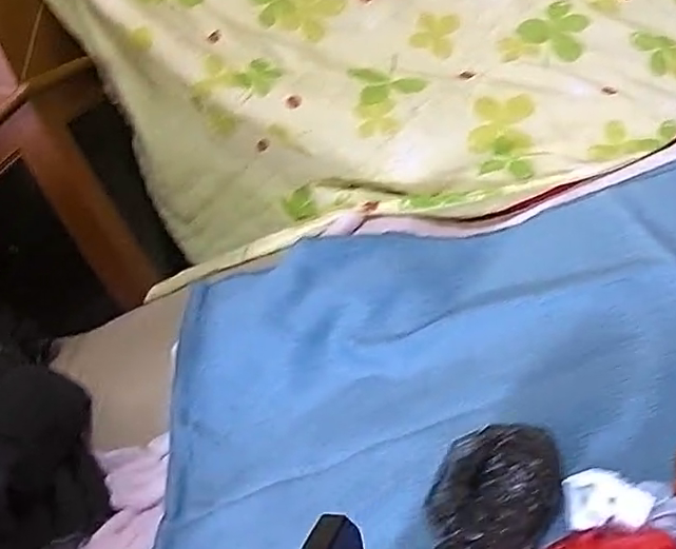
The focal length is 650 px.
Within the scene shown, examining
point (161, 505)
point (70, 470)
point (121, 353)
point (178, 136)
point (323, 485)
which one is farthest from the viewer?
point (178, 136)

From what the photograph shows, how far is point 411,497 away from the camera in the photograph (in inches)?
17.06

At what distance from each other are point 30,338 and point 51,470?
289mm

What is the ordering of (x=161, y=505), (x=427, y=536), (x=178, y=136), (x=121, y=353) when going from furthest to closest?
1. (x=178, y=136)
2. (x=121, y=353)
3. (x=161, y=505)
4. (x=427, y=536)

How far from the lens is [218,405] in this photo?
0.651 metres

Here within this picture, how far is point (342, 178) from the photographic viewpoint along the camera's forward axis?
91.5 centimetres

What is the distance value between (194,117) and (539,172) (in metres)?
0.560

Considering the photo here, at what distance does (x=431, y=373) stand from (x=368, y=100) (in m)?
0.457

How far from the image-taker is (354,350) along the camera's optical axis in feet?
2.047

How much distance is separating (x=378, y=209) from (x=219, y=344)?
239 millimetres

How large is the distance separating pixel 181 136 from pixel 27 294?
368 millimetres

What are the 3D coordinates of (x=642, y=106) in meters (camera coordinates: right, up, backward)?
(0.384, 0.232, -0.764)

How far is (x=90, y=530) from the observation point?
0.648m

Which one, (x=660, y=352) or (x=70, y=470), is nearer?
(x=660, y=352)

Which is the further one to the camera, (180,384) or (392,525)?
(180,384)

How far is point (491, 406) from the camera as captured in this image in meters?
0.470

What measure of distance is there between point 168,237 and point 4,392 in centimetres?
51.3

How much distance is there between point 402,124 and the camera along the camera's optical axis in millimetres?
846

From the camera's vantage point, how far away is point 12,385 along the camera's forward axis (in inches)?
26.69

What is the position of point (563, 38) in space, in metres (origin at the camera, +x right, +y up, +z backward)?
(0.291, 0.336, -0.820)

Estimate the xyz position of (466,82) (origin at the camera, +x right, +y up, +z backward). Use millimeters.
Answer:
(165, 267, -859)

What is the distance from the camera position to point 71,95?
3.174 ft

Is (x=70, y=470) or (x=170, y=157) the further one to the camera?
(x=170, y=157)
